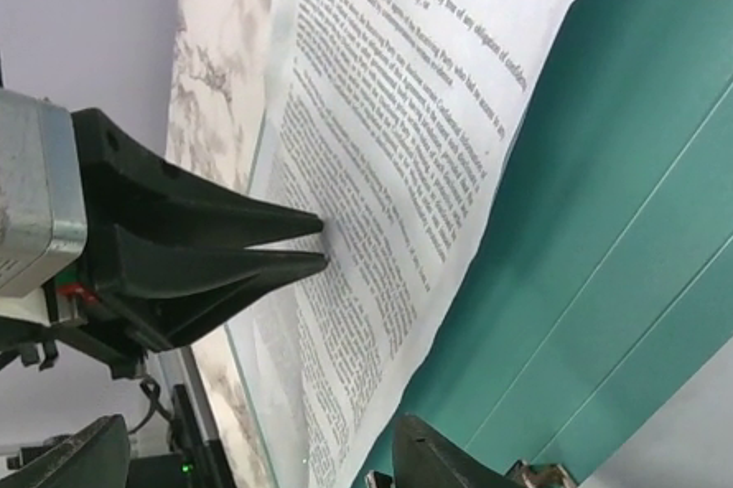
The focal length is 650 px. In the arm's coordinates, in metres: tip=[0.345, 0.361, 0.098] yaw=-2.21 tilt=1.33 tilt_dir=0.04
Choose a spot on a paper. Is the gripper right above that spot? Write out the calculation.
Paper: at (409, 48)
Spot straight below the gripper: (535, 407)
Gap right in the picture ~ -0.054 m
Gap up in the picture ~ 0.120 m
Picture right, in the arm's axes = (cos(yaw), sin(yaw)) = (cos(-2.21), sin(-2.21)) = (-0.597, -0.803)
Picture up, in the arm's axes = (-sin(yaw), cos(yaw)) = (0.803, -0.597)
Move = gap right * picture right + gap up * picture up = -0.054 * (-0.597, -0.803) + 0.120 * (0.803, -0.597) = (0.129, -0.028) m
New position = tip + move = (0.345, 0.361) + (0.129, -0.028) = (0.474, 0.333) m
Length of the move = sqrt(0.129**2 + (-0.028)**2) = 0.132 m
Lined up (within 0.02 m)? 0.132 >= 0.02, so no
